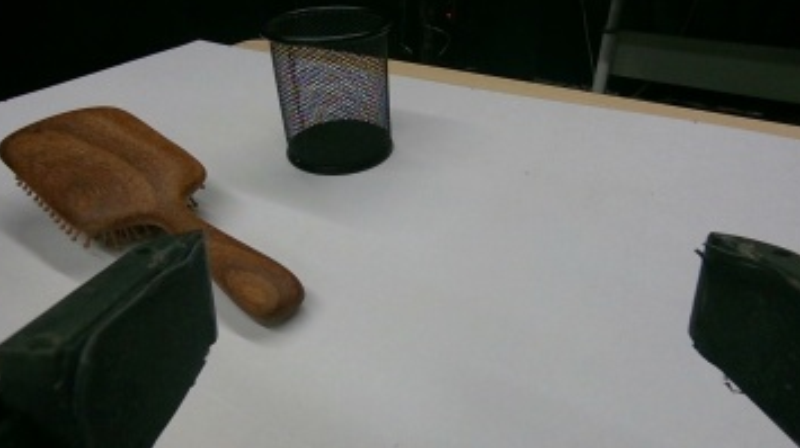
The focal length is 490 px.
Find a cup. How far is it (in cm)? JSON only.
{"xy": [332, 86], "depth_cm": 31.9}
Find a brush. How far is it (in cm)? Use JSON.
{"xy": [136, 196], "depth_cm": 27.0}
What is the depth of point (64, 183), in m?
0.277
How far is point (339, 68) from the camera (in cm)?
31.4
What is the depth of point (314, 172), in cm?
35.6
